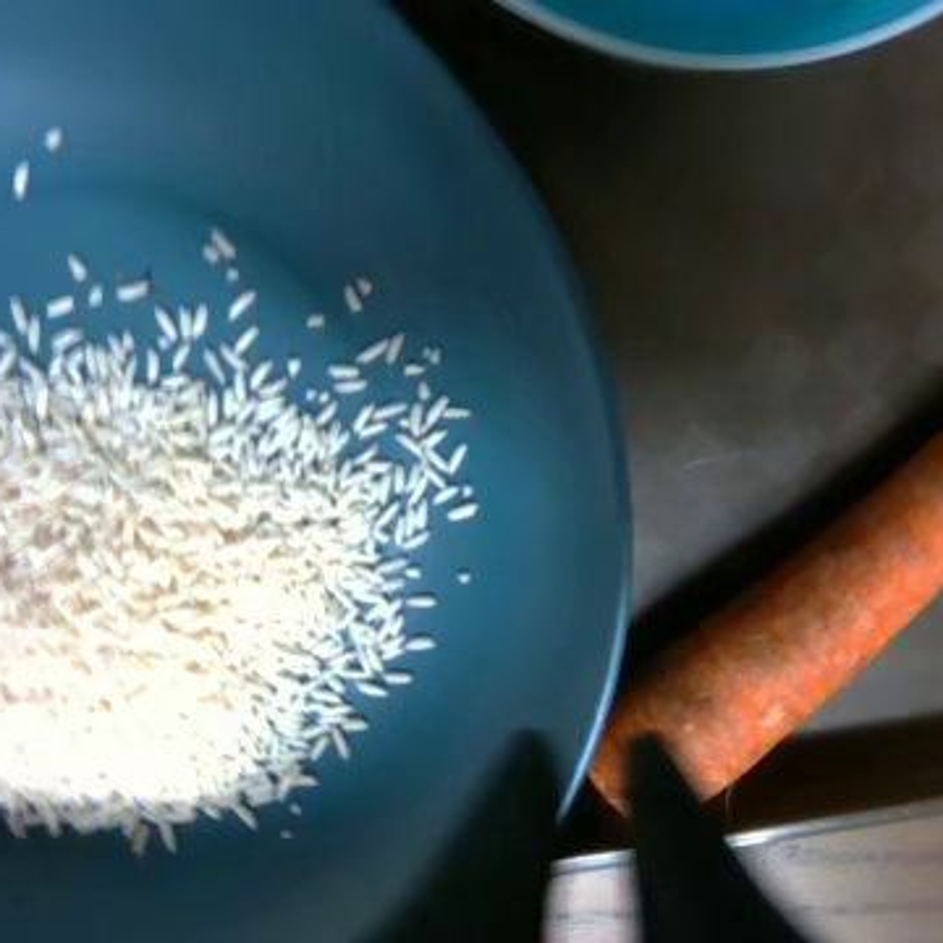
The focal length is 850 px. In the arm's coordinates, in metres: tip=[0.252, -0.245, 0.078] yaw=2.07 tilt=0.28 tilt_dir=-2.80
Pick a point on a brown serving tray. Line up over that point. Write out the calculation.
Brown serving tray: pixel (855, 221)
Spot straight below the gripper: (559, 602)
Offset right in the picture ≈ 0.058 m
Offset up in the picture ≈ 0.070 m
Picture right, in the arm's axes = (cos(yaw), sin(yaw)) = (cos(2.07), sin(2.07)) = (-0.479, 0.878)
Picture up, in the arm's axes = (-sin(yaw), cos(yaw)) = (-0.878, -0.479)
Move = offset right × picture right + offset up × picture up = 0.058 × (-0.479, 0.878) + 0.070 × (-0.878, -0.479) = (-0.089, 0.017) m
Target = tip + move = (0.252, -0.245) + (-0.089, 0.017) = (0.163, -0.228) m
Distance to move = √((-0.089)² + 0.017²) = 0.091 m
Lined up before moving (within 0.02 m)? 0.091 ≥ 0.02, so no
